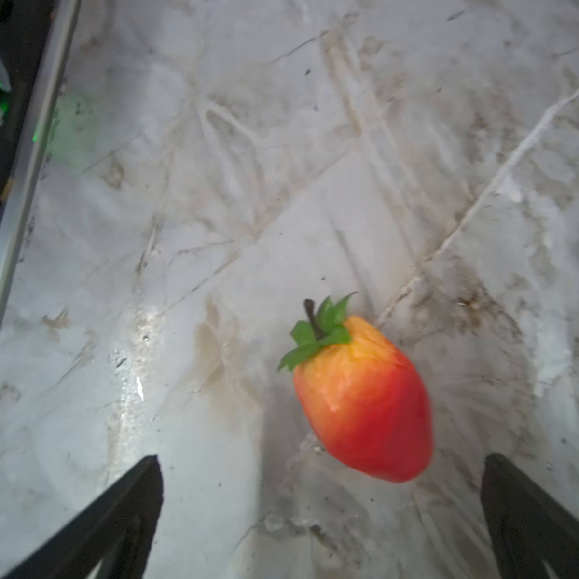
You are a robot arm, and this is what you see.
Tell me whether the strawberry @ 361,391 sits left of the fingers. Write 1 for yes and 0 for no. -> 0
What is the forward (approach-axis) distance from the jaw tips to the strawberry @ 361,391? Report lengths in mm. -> 32 mm
